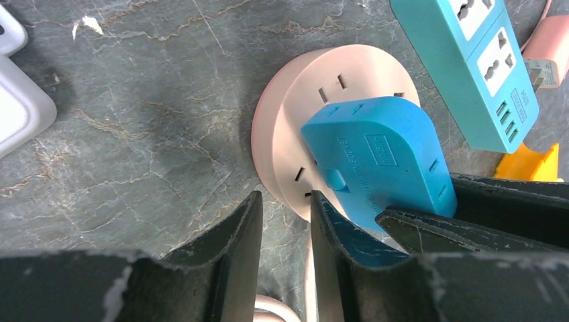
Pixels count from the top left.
If columns are counted from the image's left edge, is the white power strip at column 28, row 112's column number minus the blue plastic plug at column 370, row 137's positive or negative? negative
To keep a tool well away from the white power strip, on which side of the blue plastic plug should it wait, right or left in the image? right
